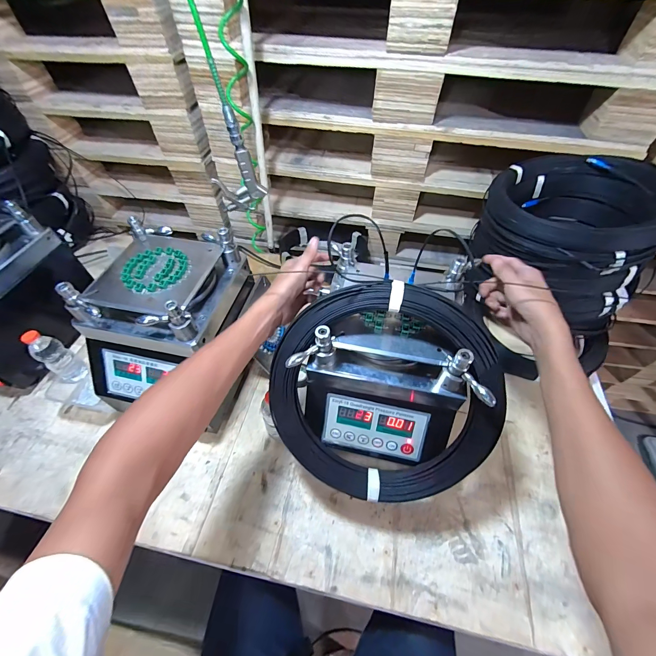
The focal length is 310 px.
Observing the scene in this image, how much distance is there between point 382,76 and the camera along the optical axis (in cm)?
64.8

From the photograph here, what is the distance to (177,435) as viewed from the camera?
311 millimetres

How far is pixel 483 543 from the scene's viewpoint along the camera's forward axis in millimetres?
504

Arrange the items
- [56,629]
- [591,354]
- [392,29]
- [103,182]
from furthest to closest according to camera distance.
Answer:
[103,182] → [591,354] → [392,29] → [56,629]

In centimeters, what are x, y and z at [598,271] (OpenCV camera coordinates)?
(47.6, -9.9, 54.2)

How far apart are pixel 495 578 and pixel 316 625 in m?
0.833

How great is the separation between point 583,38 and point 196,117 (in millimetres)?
1030

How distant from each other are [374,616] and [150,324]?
0.650 metres

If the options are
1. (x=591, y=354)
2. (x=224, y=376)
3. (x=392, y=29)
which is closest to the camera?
(x=224, y=376)

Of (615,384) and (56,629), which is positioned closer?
(56,629)

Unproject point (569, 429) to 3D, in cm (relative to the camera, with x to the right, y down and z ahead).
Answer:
(24.8, 10.5, 31.7)

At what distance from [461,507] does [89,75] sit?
5.110 feet

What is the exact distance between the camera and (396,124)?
717 mm

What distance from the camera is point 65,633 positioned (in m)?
0.178

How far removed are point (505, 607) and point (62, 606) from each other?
0.560 metres

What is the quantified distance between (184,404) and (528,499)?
1.936ft

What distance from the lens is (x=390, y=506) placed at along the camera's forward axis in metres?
0.538

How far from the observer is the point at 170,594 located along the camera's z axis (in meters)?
1.109

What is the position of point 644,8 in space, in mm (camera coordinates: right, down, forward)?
(575, -581, 561)

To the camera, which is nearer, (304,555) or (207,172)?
(304,555)

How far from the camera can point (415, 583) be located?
475 mm

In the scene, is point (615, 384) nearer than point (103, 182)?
No

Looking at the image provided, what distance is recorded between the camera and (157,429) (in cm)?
29.9
